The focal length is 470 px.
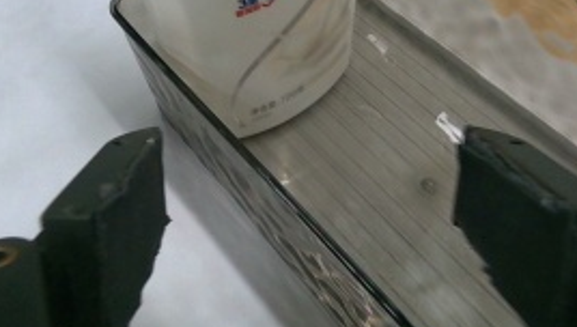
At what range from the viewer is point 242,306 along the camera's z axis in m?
0.204

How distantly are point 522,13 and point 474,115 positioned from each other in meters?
0.055

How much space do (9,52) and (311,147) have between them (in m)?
0.193

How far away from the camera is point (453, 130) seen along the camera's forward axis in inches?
9.53

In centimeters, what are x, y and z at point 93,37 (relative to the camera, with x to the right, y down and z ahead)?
(-11.9, -7.7, 27.7)

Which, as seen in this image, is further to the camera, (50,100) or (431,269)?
(50,100)

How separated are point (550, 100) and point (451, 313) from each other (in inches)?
4.62

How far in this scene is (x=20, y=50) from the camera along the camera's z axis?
274 mm

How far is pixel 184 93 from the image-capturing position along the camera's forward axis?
0.540 feet

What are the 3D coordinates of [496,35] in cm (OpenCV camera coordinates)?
(10.4, -6.5, 23.5)

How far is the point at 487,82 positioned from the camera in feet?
0.836

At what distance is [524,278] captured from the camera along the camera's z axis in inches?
3.21

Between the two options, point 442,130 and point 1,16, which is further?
point 1,16

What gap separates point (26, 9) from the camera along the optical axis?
0.290m

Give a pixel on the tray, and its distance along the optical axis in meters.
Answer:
(268, 196), 0.158 meters

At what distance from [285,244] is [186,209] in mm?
63

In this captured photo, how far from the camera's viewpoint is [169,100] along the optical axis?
0.658ft

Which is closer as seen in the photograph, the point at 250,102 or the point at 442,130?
the point at 250,102
